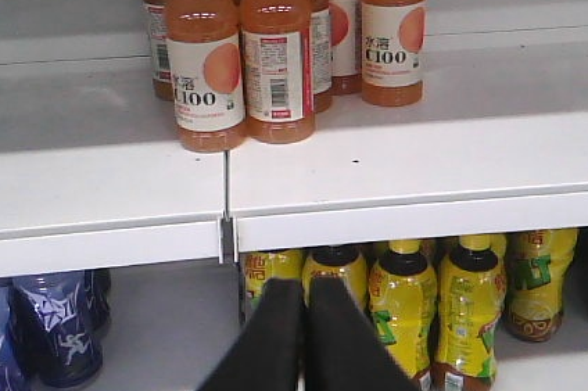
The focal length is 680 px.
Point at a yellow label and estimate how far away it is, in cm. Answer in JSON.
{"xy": [470, 296], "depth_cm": 66.5}
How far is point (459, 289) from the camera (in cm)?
66.7
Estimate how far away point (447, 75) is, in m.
0.773
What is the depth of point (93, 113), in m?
0.711
